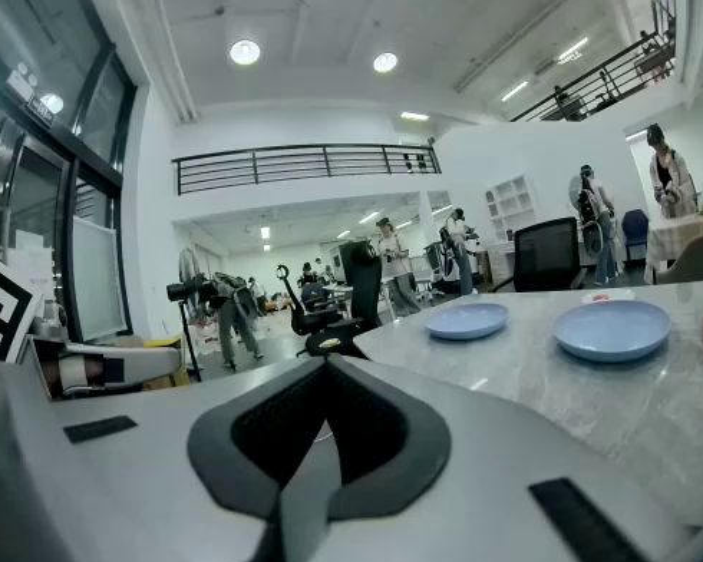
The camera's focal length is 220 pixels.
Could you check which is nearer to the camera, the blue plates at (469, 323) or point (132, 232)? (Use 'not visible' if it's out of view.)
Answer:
The blue plates at (469, 323)
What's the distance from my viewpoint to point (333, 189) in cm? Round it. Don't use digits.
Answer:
Three hundred eighty-seven centimetres
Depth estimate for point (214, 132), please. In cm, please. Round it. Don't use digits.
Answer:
Three hundred eighteen centimetres
